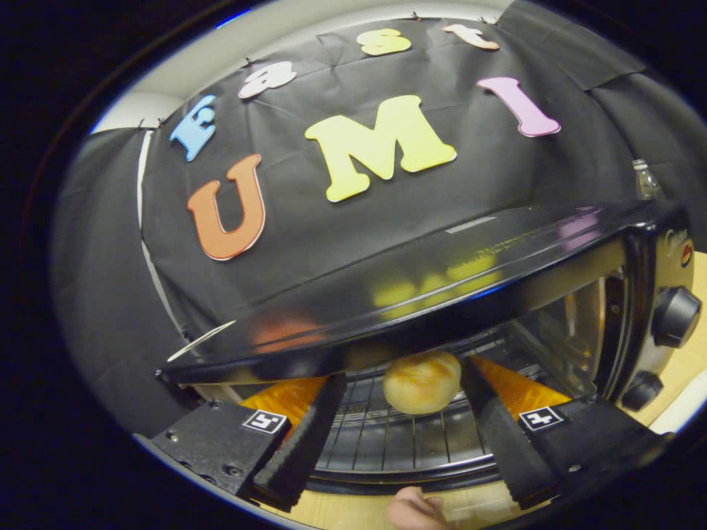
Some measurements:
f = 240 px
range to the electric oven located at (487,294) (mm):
64
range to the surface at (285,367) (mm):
90
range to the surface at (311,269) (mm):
609
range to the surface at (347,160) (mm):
572
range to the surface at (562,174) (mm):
430
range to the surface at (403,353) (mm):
76
